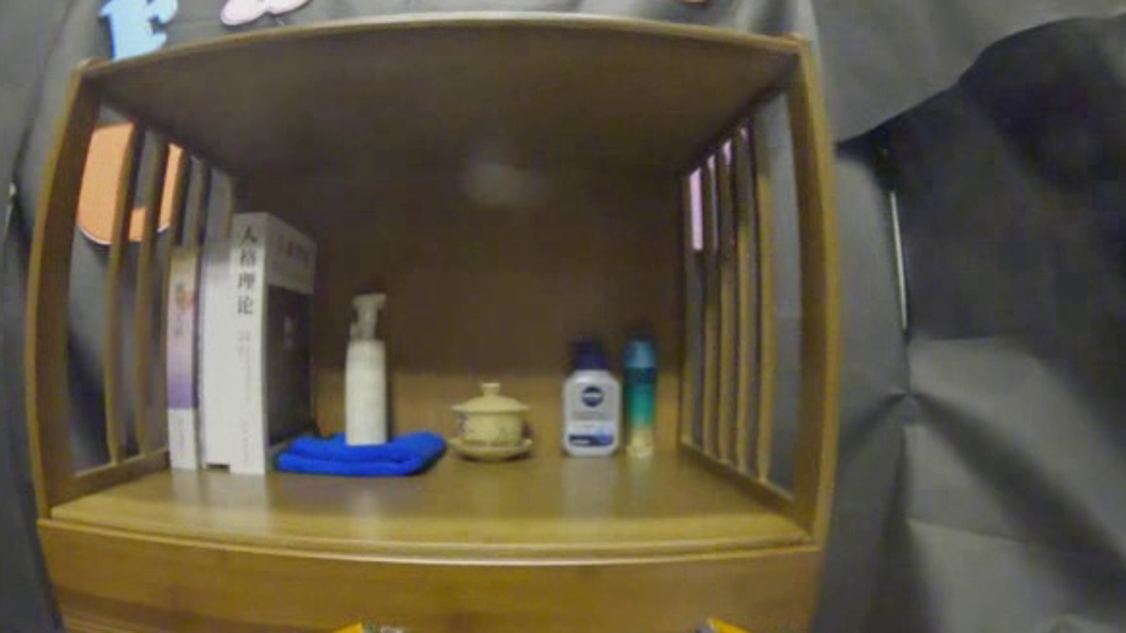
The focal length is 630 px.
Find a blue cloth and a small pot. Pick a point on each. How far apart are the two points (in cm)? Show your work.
Blue cloth: at (320, 455), depth ~ 55.5 cm
Small pot: at (492, 413), depth ~ 63.2 cm
Offset across the image ~ 16.0 cm
Depth offset = 63.2 - 55.5 = 7.7 cm
Distance = sqrt(offset across the image**2 + depth offset**2) = sqrt(16.0**2 + 7.7**2) = 17.8 cm
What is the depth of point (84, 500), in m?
0.390
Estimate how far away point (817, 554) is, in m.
0.363
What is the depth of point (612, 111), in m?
0.502
